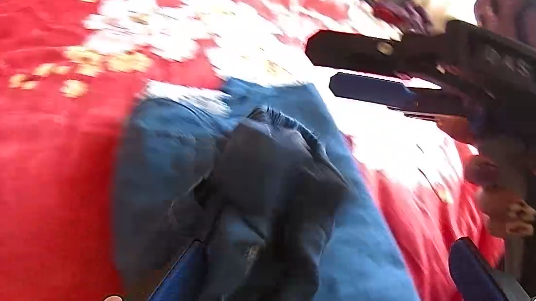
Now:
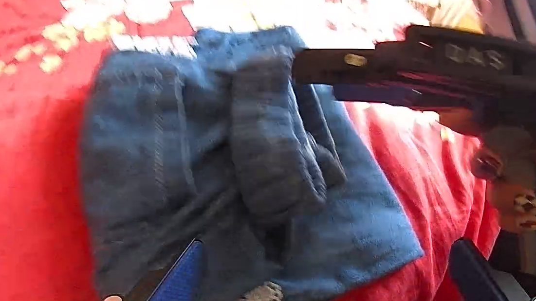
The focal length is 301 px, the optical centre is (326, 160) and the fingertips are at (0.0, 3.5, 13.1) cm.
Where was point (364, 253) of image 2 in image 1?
out of view
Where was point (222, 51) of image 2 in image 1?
[250, 105]
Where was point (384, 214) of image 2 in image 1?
[392, 272]
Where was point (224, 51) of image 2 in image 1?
[252, 105]
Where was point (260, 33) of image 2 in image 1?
[284, 89]
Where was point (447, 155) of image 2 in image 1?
[444, 214]
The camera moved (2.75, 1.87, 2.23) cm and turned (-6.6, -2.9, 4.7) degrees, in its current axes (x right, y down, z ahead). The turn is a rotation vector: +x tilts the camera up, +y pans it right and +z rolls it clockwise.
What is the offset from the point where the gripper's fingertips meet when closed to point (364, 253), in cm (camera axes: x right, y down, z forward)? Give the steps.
Same point in image 1: out of view, so can't triangulate
Estimated depth ≈ 17.5 cm
Right of the camera ≈ 2.3 cm
Down from the camera ≈ 5.6 cm
From the fingertips = (right, down, depth) - fingertips = (2.3, 5.6, 17.5) - (0.0, 3.5, 13.1) = (2.3, 2.1, 4.4) cm
Between the fingers? no
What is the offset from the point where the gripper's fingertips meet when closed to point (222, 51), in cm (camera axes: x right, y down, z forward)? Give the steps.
Same point in image 1: (250, 105)
Lens distortion: too large to triangulate
Estimated depth ≈ 21.2 cm
Right of the camera ≈ -8.0 cm
Down from the camera ≈ -8.4 cm
From the fingertips = (right, down, depth) - fingertips = (-8.0, -8.4, 21.2) - (0.0, 3.5, 13.1) = (-8.0, -11.9, 8.1) cm
Between the fingers? no
